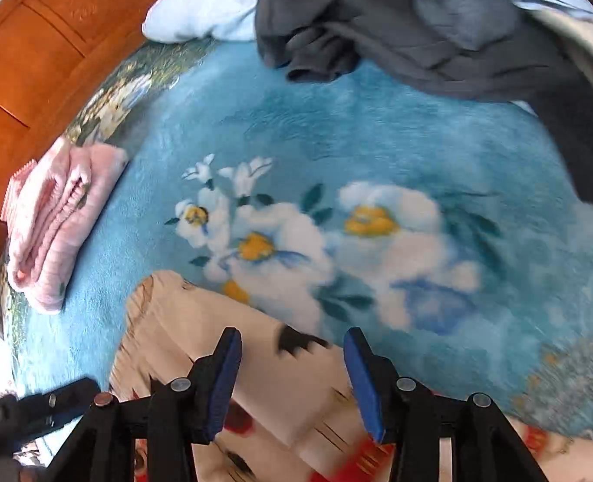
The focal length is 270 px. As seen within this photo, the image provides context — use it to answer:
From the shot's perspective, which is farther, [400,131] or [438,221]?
[400,131]

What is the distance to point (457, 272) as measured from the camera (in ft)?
0.371

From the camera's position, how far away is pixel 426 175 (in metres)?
0.138

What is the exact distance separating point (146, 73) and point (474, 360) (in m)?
0.586

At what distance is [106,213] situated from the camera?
0.227 metres

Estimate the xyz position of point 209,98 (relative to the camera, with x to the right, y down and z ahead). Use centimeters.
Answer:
(-8.9, -15.1, 24.1)

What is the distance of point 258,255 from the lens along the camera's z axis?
0.500ft

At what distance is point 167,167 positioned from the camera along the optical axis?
0.216 meters

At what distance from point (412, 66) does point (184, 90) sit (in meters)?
0.254

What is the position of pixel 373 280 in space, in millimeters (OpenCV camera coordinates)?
(38, 19, 126)

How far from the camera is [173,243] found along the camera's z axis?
179mm

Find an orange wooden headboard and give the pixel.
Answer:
[23,76]

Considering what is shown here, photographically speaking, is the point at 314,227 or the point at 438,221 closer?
the point at 438,221

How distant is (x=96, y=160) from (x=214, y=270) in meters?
0.205

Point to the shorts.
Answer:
(275,437)

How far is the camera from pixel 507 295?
0.100 m

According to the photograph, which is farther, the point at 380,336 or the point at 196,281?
the point at 196,281

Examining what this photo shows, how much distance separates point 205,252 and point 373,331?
0.370ft

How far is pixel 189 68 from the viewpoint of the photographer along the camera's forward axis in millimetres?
299
